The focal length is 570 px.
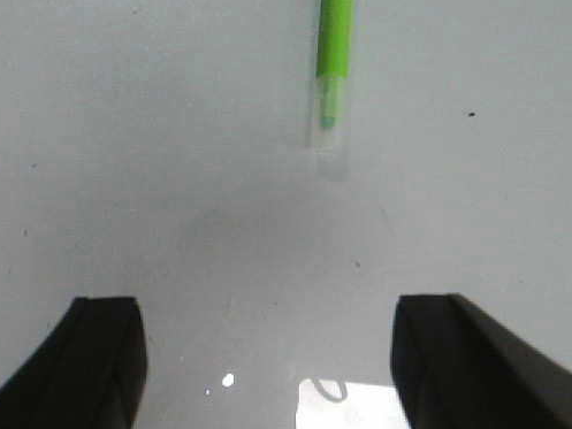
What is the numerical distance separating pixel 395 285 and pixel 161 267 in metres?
0.114

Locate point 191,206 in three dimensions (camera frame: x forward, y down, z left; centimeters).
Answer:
(27.9, -0.4, 4.7)

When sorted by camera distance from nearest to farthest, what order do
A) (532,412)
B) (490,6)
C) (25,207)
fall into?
1. (532,412)
2. (25,207)
3. (490,6)

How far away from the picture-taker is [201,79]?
286 mm

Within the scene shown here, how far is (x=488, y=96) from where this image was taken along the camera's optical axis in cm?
29.5

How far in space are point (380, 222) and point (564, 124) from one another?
10.7cm

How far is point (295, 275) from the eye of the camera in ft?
0.914

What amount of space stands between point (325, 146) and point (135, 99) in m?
0.100

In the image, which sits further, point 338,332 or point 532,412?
point 338,332

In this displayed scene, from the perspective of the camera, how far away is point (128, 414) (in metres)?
0.099

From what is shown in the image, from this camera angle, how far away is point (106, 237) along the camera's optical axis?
0.275 metres

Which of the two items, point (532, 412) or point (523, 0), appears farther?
point (523, 0)

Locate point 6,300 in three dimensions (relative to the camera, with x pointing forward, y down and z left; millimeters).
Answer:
(269, 41, 134)

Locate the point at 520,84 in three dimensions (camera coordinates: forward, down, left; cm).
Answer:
(29.6, -6.7, -12.0)

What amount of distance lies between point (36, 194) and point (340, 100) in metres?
0.159

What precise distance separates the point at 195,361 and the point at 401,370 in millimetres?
179

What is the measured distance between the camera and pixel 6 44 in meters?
0.282

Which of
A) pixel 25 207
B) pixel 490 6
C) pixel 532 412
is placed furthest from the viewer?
pixel 490 6

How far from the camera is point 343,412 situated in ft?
0.899

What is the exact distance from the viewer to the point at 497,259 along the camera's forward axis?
0.286m

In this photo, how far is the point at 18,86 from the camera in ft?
0.918

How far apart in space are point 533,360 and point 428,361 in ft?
0.052
